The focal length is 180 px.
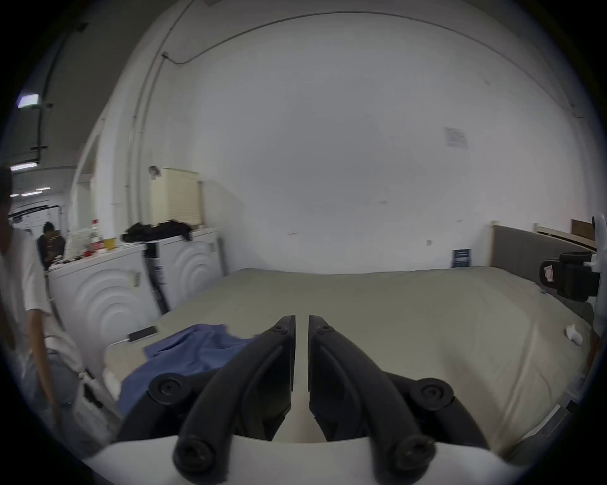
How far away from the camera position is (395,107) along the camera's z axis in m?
0.934

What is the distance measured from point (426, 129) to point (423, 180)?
0.403 m

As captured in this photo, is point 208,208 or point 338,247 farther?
point 208,208

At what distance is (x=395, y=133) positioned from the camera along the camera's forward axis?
982 mm

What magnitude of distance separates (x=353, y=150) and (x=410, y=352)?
116.5 cm

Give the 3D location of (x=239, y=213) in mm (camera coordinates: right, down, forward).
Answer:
(-512, -235, 1352)

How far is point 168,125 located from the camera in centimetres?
136.3

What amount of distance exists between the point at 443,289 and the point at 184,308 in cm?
132.0

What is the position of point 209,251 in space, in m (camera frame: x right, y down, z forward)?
(-0.695, 0.061, 1.201)

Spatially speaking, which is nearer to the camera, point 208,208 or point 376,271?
point 376,271

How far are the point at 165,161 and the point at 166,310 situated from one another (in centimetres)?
159.6

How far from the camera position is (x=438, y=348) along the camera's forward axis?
0.384 m

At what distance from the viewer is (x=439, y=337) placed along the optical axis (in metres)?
0.426

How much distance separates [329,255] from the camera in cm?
124.2

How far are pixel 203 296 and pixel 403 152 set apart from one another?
5.055ft

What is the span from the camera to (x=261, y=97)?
1.120 metres

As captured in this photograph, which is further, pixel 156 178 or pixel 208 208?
pixel 208 208

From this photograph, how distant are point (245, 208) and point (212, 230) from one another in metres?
0.305

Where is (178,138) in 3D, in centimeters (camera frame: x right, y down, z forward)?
(-131.8, -109.9, 136.1)

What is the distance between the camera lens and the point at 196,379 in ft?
0.164

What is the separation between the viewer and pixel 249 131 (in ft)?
3.941
